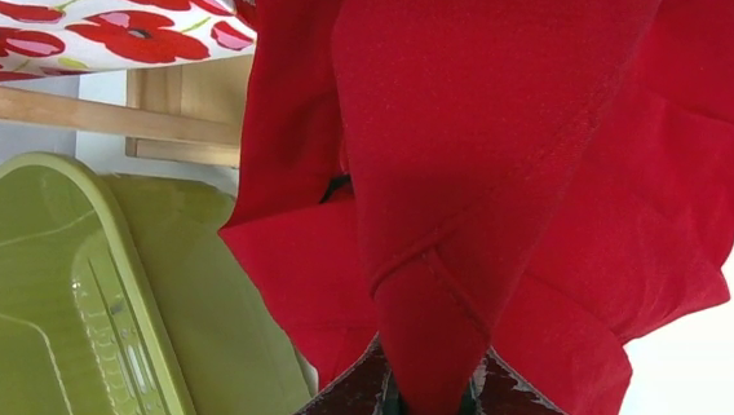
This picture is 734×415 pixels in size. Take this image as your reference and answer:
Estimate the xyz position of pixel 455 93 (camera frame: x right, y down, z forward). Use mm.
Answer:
(14, -18, 88)

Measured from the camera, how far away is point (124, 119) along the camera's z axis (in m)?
0.36

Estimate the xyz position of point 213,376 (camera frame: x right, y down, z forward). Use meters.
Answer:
(-0.103, 0.116, 0.390)

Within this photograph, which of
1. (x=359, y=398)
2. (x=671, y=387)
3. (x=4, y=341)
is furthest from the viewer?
(x=4, y=341)

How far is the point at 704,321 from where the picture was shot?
1.153 ft

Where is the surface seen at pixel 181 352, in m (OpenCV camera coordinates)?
(-0.119, 0.094, 0.373)

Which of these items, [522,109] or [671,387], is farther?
[671,387]

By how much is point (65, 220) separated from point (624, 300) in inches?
19.31

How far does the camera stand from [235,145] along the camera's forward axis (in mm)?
458

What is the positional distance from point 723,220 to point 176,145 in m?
0.41

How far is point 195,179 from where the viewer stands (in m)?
0.54

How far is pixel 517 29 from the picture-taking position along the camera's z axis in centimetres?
8.6

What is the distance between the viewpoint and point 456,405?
8.1 centimetres

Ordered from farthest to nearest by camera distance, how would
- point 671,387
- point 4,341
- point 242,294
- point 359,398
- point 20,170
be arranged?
point 4,341, point 242,294, point 20,170, point 671,387, point 359,398

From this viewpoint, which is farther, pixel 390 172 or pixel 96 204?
pixel 96 204

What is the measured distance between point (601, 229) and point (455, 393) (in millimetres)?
161

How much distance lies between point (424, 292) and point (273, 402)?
0.38 meters

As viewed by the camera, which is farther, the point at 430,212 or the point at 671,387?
the point at 671,387

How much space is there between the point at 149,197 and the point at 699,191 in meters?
0.36

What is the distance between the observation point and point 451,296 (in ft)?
0.30

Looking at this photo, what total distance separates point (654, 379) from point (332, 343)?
0.950 feet

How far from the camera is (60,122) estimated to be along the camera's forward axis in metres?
0.33

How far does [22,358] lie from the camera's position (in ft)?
1.84
